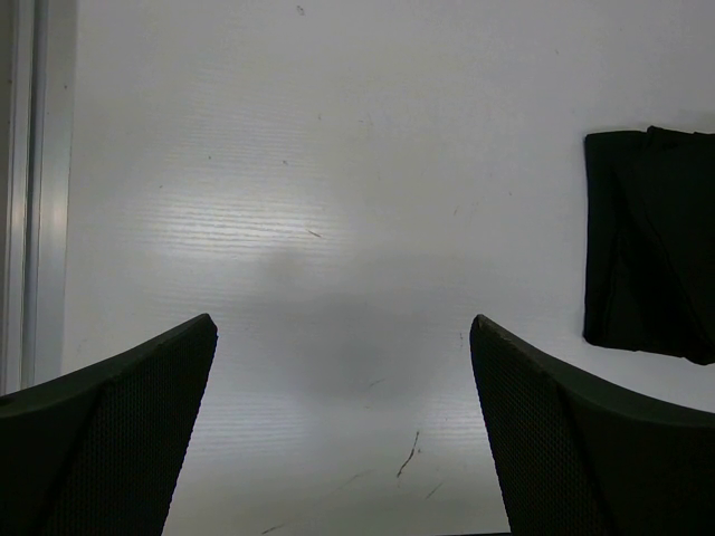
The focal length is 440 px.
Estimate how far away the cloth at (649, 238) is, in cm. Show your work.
Physical size ≈ 19.1 cm
Endpoints: (649, 128), (649, 351)
Size in pixels = 351 − 128 = 223 px
Distance from the camera = focal length × physical size ÷ size in pixels = 440 × 19.1 ÷ 223 = 37.7 cm
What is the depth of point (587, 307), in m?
0.376
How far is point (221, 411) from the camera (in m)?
0.329
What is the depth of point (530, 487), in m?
0.096
